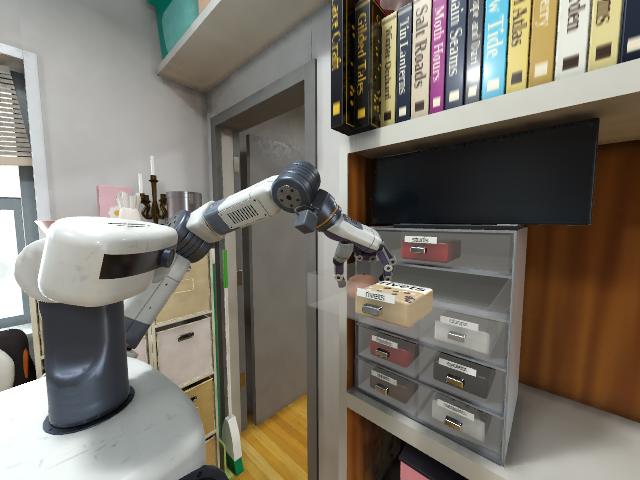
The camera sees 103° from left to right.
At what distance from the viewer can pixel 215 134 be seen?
5.127ft

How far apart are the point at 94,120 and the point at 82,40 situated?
35.7 cm

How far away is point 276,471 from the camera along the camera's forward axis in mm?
1525

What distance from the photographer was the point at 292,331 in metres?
2.05

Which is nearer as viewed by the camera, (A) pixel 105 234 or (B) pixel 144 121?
(A) pixel 105 234

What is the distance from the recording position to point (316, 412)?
1.12 m

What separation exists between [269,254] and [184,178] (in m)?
0.72

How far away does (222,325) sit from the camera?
166.0cm

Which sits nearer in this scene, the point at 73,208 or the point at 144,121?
the point at 73,208

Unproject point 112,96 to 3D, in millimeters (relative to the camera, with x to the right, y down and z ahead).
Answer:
(-1046, -723, 1294)

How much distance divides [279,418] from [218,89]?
2295mm

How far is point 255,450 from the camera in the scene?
1665 millimetres

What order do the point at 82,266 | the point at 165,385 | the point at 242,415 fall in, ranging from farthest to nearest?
1. the point at 242,415
2. the point at 165,385
3. the point at 82,266

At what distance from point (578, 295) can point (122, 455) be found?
808 millimetres

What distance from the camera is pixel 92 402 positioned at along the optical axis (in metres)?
0.28

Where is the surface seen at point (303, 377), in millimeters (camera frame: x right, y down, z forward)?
(-139, 1161, 2167)

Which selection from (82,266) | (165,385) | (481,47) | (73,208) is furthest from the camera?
(73,208)

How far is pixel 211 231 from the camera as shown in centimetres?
53.7

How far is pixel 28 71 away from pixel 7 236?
5.553 feet

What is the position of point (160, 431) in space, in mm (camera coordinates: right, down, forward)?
(-166, 199, 267)

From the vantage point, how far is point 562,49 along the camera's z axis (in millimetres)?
337

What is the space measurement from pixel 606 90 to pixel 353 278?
0.42 meters

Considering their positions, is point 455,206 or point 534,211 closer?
point 534,211
